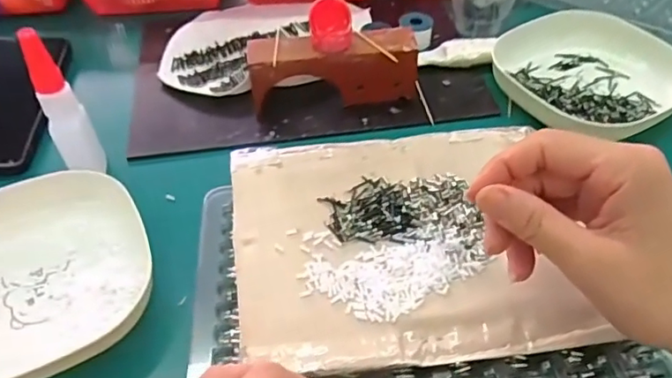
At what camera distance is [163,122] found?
1.506 feet

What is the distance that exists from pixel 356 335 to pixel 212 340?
0.270ft

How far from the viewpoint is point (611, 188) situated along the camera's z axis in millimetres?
245

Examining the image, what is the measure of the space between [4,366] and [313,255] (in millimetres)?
179

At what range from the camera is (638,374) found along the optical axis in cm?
29.6

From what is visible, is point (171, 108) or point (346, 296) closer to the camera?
point (346, 296)

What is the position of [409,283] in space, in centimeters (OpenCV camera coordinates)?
(4.2, 5.5, 31.9)

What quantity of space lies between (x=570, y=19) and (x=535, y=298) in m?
0.302

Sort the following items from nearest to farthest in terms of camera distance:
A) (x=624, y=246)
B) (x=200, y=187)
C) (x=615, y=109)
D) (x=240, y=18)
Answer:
(x=624, y=246)
(x=200, y=187)
(x=615, y=109)
(x=240, y=18)

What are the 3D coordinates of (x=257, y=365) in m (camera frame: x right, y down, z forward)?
(-0.033, 0.074, 0.234)

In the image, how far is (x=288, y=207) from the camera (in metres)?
0.362

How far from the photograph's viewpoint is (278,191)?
0.372 metres

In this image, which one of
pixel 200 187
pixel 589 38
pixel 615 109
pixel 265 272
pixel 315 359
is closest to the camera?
pixel 315 359

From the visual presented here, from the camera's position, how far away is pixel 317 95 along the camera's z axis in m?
0.479

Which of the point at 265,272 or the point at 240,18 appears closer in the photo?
the point at 265,272

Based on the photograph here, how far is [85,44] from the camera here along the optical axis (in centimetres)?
60.6

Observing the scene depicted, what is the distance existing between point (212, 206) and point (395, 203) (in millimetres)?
124

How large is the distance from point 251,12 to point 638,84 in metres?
0.365

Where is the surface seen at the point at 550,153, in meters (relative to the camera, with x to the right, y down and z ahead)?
(0.100, -0.017, 0.259)

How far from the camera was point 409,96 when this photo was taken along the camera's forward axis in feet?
1.553

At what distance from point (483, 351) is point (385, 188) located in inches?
4.91

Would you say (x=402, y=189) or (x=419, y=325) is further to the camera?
(x=402, y=189)

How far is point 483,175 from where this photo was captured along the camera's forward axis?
0.272m
